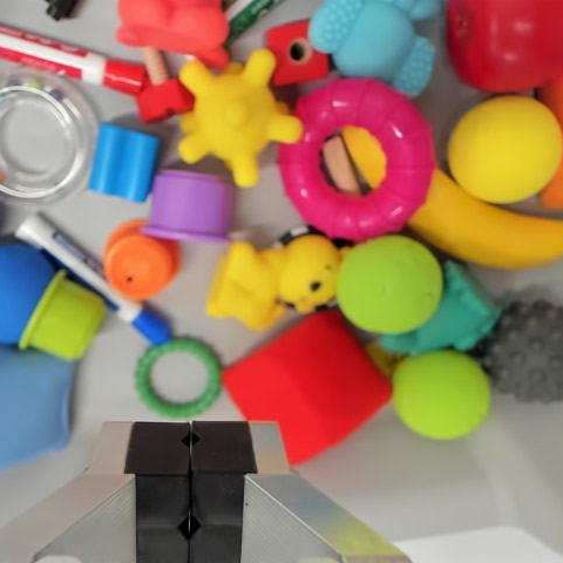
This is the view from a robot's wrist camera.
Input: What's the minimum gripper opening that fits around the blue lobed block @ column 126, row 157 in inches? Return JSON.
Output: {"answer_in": 1.4}
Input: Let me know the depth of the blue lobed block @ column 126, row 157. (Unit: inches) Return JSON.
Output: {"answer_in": 13.9}
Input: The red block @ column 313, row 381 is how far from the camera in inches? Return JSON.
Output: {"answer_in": 14.5}
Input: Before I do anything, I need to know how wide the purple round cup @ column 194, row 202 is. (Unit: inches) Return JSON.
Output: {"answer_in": 1.9}
